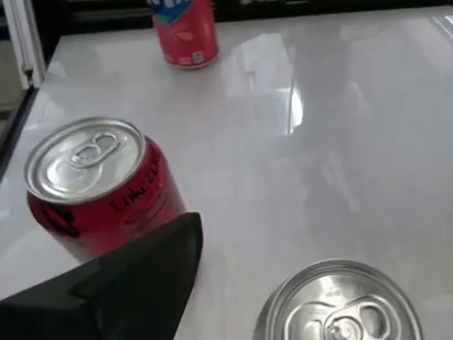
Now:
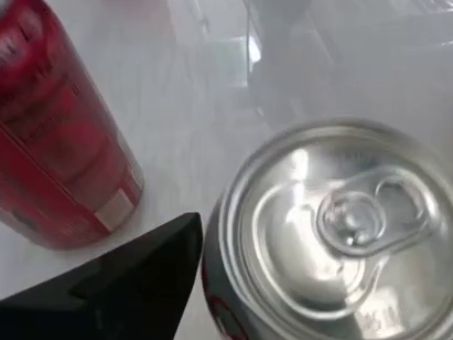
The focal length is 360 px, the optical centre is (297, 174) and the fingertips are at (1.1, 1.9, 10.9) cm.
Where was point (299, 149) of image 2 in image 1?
[317, 278]
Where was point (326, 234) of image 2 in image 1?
out of view
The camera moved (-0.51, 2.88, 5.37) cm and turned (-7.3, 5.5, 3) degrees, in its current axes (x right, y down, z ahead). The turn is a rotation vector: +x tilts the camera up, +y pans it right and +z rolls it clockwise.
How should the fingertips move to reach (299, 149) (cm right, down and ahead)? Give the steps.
Same point in image 1: (317, 278)
Lens distortion: small
With the camera's turn undone = (317, 278) rotated by (7.3, -5.5, -3) degrees = (286, 229)
Shift in y = 229 − 149 = 80 px
Pixels from centre = 229 − 174 = 55 px
Depth = (focal length × move down − pixels from centre × move ahead) ÷ shift = (360 × 2.88 − 55 × 5.37) ÷ 80 = (1036.8 − 295.35) ÷ 80 = 741.45 ÷ 80 = 9.3 cm
Right of the camera = (x − centre x) × depth ÷ focal length = (299 − 297) × 9.3 ÷ 360 = 0.1 cm
Down from the camera = (y − centre y) × depth ÷ focal length = (149 − 174) × 9.3 ÷ 360 = -0.6 cm
Offset = (right, down, depth) − fingertips = (0.1, -0.6, 9.3) − (1.1, 1.9, 10.9) = (-1.0, -2.5, -1.6) cm
Is that point where the fingertips would close? no
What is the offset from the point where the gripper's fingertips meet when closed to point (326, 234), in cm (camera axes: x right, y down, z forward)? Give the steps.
Same point in image 1: out of view, so can't triangulate
Depth by eye ≈ 8.1 cm
Right of the camera = (x − centre x) × depth ÷ focal length = (326 − 297) × 8.1 ÷ 360 = 0.7 cm
Down from the camera = (y − centre y) × depth ÷ focal length = (234 − 174) × 8.1 ÷ 360 = 1.4 cm
Offset = (right, down, depth) − fingertips = (0.7, 1.4, 8.1) − (1.1, 1.9, 10.9) = (-0.4, -0.5, -2.8) cm
Is that point where the fingertips would close? maybe
